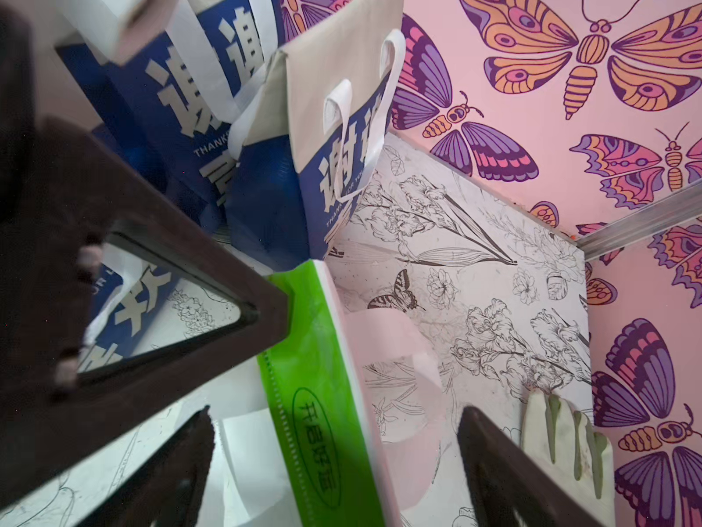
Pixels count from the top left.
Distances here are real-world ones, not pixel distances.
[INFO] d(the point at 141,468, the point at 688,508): 60.1 centimeters
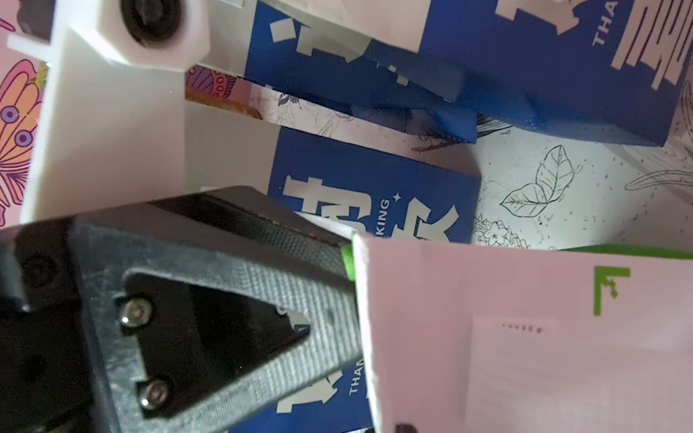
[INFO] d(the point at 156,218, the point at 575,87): 18.9 centimeters
